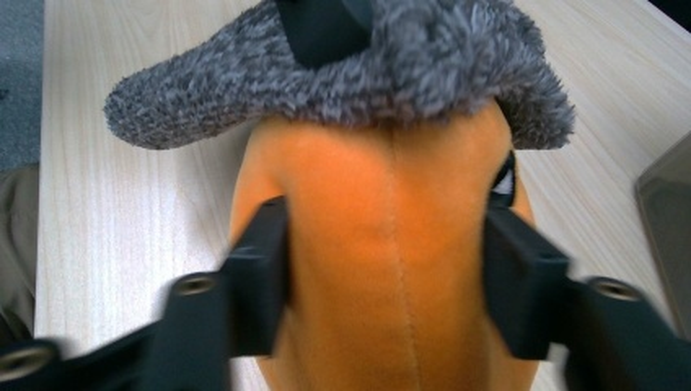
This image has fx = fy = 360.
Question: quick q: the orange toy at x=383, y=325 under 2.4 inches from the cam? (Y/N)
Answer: N

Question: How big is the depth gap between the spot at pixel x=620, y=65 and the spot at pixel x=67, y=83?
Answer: Depth-wise, the spot at pixel x=620, y=65 exceeds the spot at pixel x=67, y=83 by 4.0 inches.

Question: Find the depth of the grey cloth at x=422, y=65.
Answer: In this image, the depth of the grey cloth at x=422, y=65 is roughly 2.8 inches.

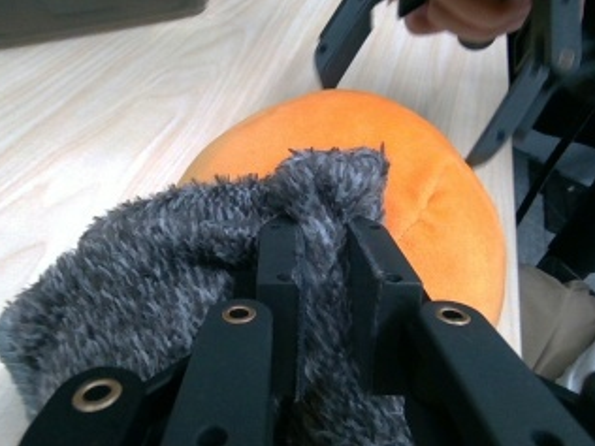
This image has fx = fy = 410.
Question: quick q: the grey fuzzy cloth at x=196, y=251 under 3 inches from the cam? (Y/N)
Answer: N

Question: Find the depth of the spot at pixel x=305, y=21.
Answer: In this image, the depth of the spot at pixel x=305, y=21 is roughly 14.5 inches.

